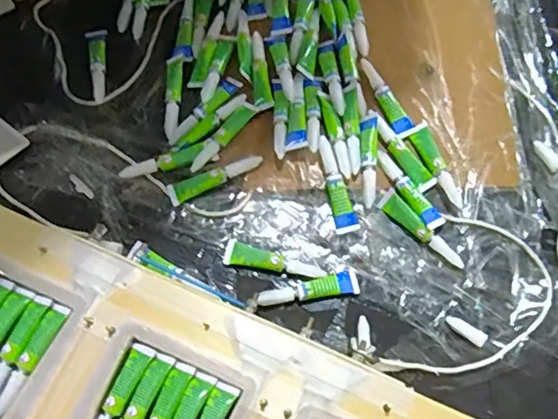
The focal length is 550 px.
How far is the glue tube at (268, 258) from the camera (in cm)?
44.0
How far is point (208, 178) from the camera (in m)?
0.457
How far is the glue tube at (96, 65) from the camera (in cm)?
50.8
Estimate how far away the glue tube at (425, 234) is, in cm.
44.6
